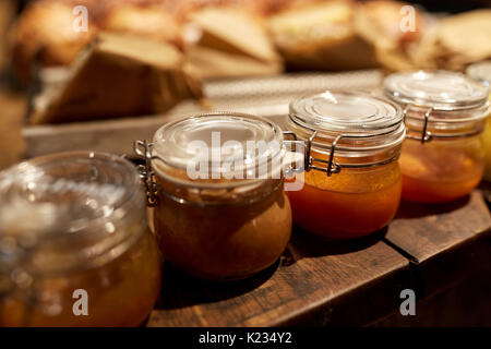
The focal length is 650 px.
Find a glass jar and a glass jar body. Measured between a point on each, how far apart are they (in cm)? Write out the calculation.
Glass jar: at (218, 193), depth ~ 42.2 cm
Glass jar body: at (223, 232), depth ~ 42.5 cm
Gap across the image ~ 2.6 cm
Depth gap = 42.5 - 42.2 = 0.3 cm
Total distance = sqrt(gap across the image**2 + depth gap**2) = sqrt(2.6**2 + 0.3**2) = 2.6 cm
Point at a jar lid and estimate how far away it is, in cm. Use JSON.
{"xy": [216, 147], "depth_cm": 42.2}
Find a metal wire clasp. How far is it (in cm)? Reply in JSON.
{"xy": [146, 170], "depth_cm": 45.1}
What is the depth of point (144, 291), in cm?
40.8
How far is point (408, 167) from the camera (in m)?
0.54
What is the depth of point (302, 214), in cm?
50.1
